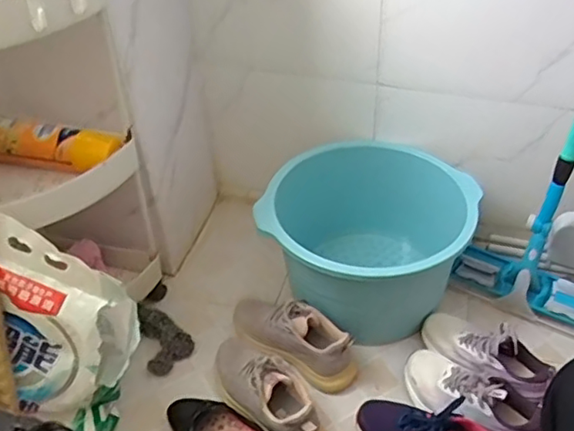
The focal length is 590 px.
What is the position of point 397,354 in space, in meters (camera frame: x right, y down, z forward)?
(0.201, 0.252, 1.056)

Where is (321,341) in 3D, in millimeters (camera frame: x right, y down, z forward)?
(63, 219, 1034)

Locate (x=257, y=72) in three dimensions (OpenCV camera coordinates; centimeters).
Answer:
(-5.3, -27.8, 118.8)

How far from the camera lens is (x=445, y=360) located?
96.0 cm

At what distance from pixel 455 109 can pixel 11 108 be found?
0.762m

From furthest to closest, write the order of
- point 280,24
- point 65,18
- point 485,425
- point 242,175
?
point 242,175 → point 280,24 → point 485,425 → point 65,18

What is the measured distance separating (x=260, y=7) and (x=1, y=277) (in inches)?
23.98

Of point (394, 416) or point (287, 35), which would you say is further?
point (287, 35)

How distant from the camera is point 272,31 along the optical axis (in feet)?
3.651

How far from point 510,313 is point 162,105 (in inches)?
31.74

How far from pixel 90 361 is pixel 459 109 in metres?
0.750

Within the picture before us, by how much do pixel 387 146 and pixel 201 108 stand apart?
0.399m

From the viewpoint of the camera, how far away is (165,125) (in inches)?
50.22

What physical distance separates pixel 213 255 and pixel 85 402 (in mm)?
543

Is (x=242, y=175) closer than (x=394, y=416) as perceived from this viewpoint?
No

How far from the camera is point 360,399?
3.265ft

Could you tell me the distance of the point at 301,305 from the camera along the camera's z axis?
1.017 m

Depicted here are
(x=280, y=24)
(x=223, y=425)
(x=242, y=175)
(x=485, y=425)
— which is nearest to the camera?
(x=485, y=425)

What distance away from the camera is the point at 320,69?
113.4 cm

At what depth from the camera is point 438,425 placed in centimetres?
84.1

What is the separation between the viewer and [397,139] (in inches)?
46.78

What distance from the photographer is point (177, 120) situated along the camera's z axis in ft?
4.192

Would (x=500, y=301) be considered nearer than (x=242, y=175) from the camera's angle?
Yes
